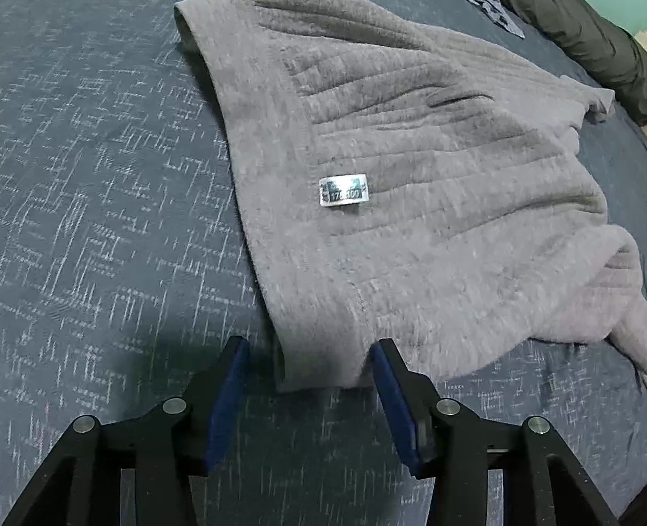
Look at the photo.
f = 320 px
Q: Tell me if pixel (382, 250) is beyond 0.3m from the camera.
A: no
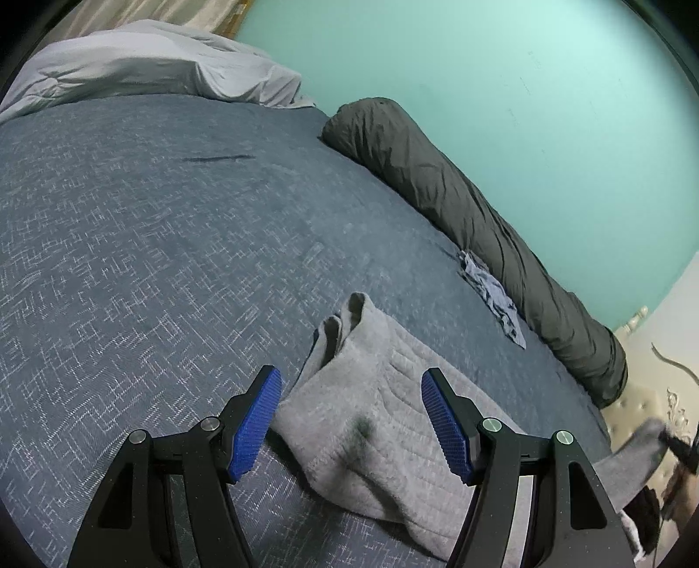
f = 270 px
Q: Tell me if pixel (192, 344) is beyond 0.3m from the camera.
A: no
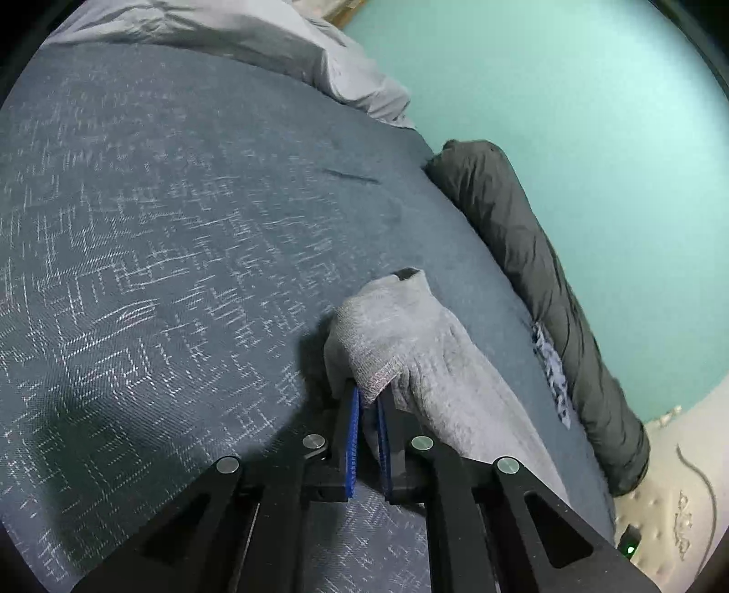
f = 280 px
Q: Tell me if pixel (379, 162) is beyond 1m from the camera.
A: no
